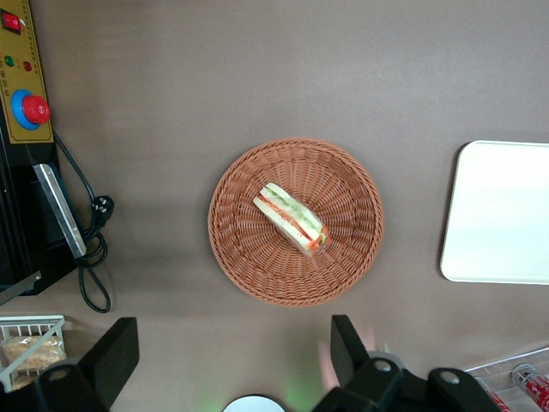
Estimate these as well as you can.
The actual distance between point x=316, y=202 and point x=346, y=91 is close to 19.6cm.
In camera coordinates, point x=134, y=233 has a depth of 61.4cm.
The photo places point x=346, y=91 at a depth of 56.4cm.
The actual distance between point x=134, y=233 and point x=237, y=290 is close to 22.1cm.
